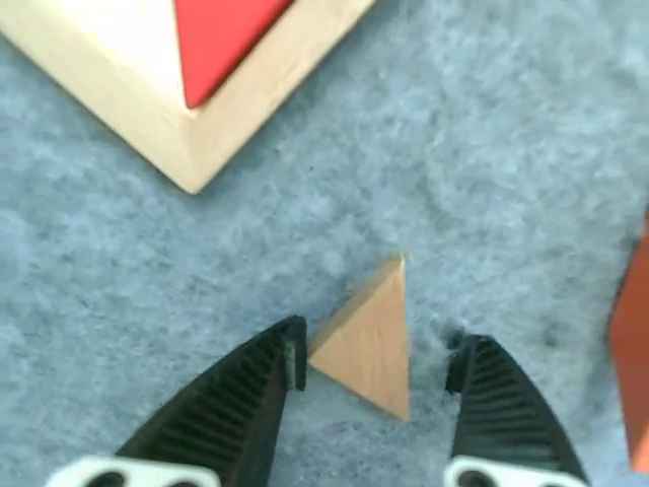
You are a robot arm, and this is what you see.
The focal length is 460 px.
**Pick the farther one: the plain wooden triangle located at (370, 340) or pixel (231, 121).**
The plain wooden triangle located at (370, 340).

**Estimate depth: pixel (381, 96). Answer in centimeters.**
Around 9.3 cm.

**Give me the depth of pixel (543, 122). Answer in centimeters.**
Around 9.5 cm.

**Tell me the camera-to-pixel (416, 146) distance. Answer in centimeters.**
Around 9.7 cm.

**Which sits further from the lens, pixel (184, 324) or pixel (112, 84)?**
Pixel (184, 324).

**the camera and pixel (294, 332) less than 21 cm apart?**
Yep.

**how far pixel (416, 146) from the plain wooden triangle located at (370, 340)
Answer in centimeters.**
Around 4.7 cm.

